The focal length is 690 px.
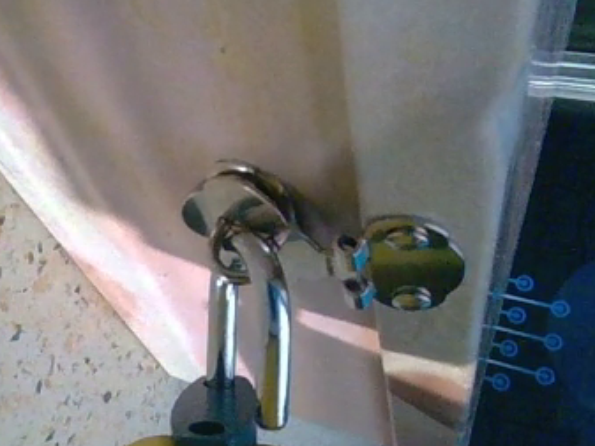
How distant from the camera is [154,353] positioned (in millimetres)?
187

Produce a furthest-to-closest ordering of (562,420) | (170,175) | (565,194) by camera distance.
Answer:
(565,194) > (562,420) > (170,175)

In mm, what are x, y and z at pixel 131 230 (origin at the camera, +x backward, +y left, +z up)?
(-118, 29, -1)

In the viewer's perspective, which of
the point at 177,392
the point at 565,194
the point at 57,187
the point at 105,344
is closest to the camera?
the point at 57,187

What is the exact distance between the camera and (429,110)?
65mm

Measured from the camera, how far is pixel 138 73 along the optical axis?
0.08m

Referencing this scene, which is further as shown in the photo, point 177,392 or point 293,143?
point 177,392

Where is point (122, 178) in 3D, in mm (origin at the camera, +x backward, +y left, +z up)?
(-102, 26, 7)

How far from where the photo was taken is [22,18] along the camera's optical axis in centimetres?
7.6

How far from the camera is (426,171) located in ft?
0.24

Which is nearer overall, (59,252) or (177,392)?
(59,252)

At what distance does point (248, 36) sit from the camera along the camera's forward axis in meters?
0.07

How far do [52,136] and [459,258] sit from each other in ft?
0.20

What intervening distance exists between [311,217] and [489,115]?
0.03 metres

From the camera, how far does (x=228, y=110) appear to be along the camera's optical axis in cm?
7.5

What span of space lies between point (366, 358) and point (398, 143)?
0.07 m

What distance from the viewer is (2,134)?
0.11m

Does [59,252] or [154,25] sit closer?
[154,25]

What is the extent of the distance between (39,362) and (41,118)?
69mm

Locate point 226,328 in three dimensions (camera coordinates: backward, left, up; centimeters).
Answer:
(-9.8, 1.0, -1.5)

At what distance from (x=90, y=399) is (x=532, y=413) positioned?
645 mm

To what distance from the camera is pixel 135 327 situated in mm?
171

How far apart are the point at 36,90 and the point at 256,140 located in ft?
0.11
